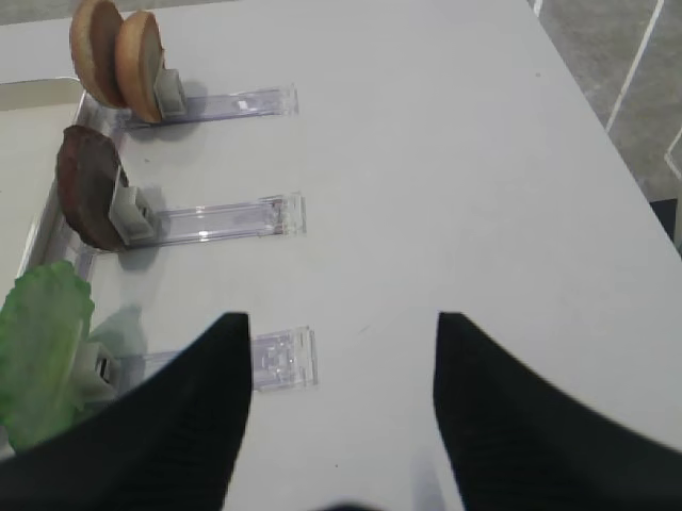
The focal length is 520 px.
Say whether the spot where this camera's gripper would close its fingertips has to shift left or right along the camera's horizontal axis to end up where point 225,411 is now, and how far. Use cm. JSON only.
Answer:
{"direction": "left", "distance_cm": 2.2}

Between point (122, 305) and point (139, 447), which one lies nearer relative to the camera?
point (139, 447)

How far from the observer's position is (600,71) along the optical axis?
1.769m

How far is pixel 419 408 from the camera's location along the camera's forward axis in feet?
1.056

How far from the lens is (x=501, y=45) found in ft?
1.813

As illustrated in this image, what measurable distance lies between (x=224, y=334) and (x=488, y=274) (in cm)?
30.5

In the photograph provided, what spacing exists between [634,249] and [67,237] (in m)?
0.435

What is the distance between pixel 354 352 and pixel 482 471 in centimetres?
26.0

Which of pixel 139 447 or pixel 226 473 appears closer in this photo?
pixel 139 447

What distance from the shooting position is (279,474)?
0.302 m

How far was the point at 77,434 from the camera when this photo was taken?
0.230 feet

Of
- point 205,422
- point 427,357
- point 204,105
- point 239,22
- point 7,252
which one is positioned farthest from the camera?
point 239,22

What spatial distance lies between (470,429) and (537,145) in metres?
0.407

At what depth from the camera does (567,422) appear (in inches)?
2.91

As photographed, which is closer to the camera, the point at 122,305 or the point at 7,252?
the point at 122,305

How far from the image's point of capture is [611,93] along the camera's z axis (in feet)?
5.581

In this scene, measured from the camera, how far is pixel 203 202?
436mm

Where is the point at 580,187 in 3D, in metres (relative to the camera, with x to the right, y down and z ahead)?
(0.192, -0.042, 0.425)

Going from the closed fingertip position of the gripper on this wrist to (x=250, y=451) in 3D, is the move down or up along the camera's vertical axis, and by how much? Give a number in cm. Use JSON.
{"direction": "down", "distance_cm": 10.1}

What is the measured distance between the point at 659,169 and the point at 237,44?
4.464ft

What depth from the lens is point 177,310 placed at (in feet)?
1.226

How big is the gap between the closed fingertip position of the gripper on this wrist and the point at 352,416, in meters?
0.215

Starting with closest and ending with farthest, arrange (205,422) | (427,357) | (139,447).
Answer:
(139,447), (205,422), (427,357)

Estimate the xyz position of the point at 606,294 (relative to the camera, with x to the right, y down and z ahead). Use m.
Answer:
(0.183, 0.039, 0.365)

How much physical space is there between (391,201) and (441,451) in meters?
0.198

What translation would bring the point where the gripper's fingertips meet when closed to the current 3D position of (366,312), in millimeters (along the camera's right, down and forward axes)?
(16, 26, 242)

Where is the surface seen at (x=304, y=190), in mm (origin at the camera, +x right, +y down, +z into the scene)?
(-34, -42, 440)
